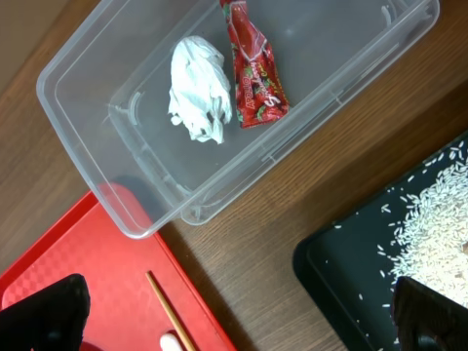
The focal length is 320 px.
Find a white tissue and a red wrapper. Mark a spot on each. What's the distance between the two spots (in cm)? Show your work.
White tissue: at (199, 88), depth ≈ 31.7 cm
Red wrapper: at (253, 63), depth ≈ 31.5 cm
Gap across the image ≈ 5.9 cm
Depth gap = 31.7 − 31.5 = 0.2 cm
Distance = √(gap across the image² + depth gap²) = √(5.9² + 0.2²) = 5.9 cm
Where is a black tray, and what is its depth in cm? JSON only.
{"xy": [340, 263], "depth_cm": 30.5}
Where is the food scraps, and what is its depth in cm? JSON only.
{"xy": [458, 219], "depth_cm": 27.5}
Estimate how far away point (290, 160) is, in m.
0.32
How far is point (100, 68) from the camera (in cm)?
32.0
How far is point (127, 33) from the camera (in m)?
0.30
